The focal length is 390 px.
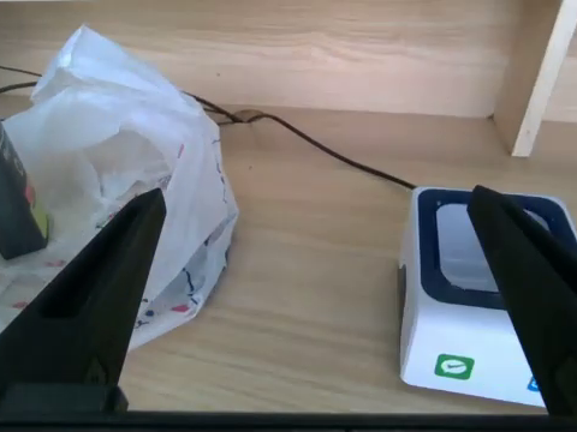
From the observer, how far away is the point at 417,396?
8.56 inches

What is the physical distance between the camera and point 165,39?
1.743 ft

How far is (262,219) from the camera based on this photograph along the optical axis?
13.84 inches

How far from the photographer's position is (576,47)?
40.6 cm

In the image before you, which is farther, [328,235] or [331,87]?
[331,87]

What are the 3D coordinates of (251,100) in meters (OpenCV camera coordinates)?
(-0.052, -0.165, 0.557)

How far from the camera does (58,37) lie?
1.847ft

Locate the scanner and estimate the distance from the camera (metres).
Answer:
[485,299], 0.197 metres

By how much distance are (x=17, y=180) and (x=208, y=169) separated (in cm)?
13.3

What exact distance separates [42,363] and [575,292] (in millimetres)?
105

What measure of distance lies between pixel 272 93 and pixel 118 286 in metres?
0.493

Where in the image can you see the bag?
(113, 205)

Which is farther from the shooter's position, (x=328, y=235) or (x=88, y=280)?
(x=328, y=235)

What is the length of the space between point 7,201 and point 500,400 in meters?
0.337

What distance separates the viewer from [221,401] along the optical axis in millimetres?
221

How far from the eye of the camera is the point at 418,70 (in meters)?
0.467

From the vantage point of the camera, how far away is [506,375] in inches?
7.92

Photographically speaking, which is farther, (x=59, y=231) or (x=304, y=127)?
(x=304, y=127)

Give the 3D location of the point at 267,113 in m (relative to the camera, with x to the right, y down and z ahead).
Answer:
(-0.029, -0.140, 0.536)
